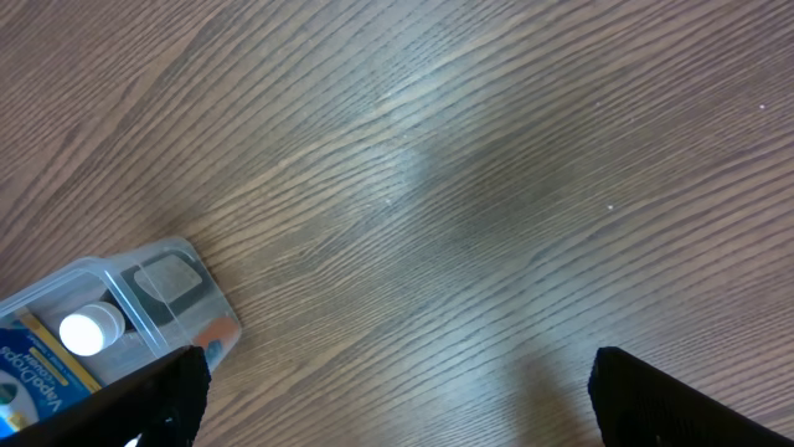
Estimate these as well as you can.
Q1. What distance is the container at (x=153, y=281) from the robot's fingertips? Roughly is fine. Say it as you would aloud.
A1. twenty-seven centimetres

